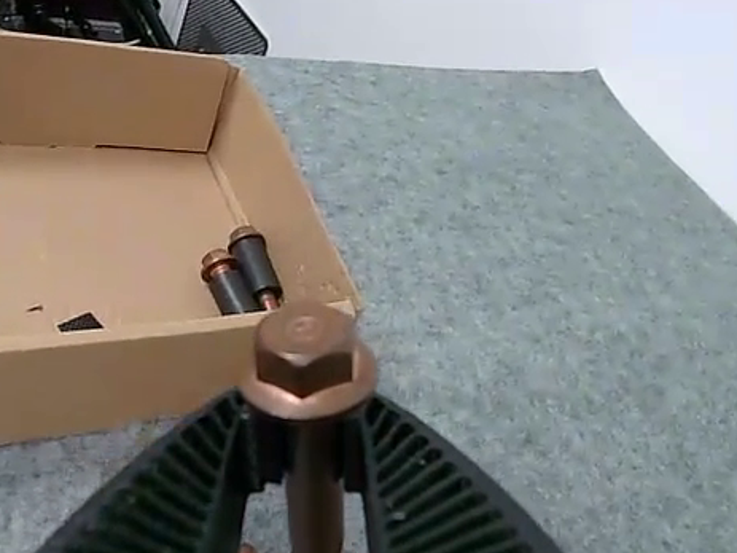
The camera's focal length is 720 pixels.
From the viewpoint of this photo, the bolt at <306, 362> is 4 inches away.
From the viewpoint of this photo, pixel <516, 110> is 25 inches away.
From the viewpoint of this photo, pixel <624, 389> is 17 inches away.
